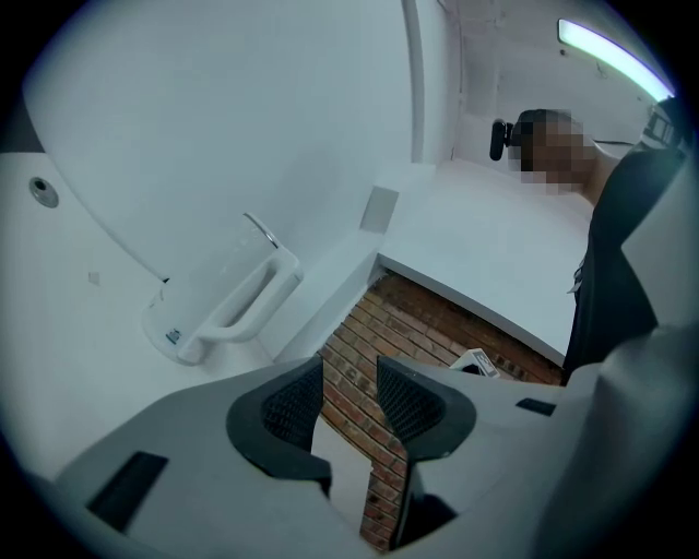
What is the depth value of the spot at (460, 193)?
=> 94.5 cm.
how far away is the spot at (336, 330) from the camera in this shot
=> 73.4 cm.
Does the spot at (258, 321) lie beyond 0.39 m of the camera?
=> No.
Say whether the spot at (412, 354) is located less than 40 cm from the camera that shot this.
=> No.
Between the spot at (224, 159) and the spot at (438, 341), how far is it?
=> 91.7 cm.
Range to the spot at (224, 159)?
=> 26.8 cm.
